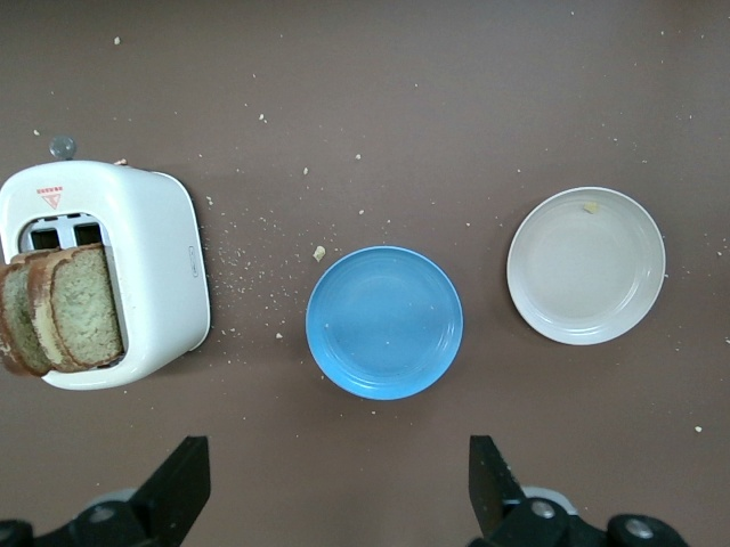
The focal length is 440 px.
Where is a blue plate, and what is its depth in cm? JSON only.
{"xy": [386, 321], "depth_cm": 57.3}
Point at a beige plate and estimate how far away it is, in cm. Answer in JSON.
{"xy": [586, 264], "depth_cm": 55.9}
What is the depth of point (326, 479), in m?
0.604
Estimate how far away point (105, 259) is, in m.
0.417
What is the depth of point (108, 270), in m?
0.419
